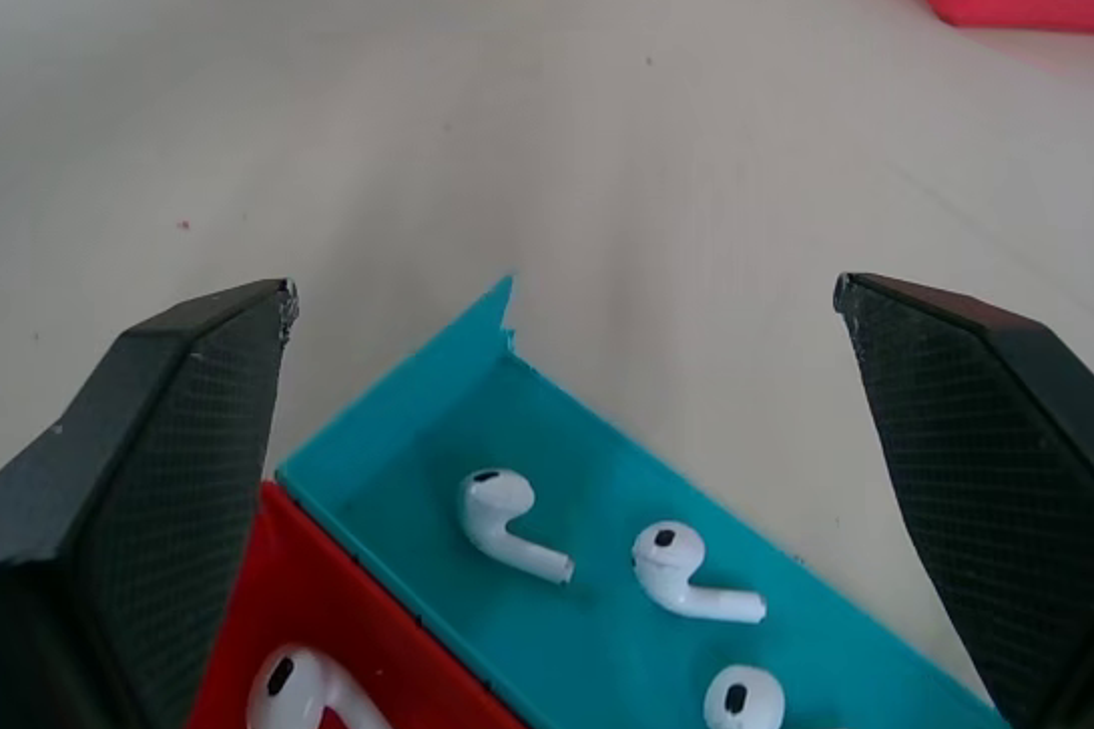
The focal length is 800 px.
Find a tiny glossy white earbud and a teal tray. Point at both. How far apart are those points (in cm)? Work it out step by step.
Tiny glossy white earbud: pixel (667, 549), depth ≈ 17.4 cm
Teal tray: pixel (591, 663), depth ≈ 16.5 cm
Gap across the image ≈ 2.7 cm
Depth gap = 17.4 - 16.5 = 0.9 cm
Distance = √(gap across the image² + depth gap²) = √(2.7² + 0.9²) = 2.8 cm
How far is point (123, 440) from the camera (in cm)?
6.2
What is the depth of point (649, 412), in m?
0.212
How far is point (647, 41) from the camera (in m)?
0.341
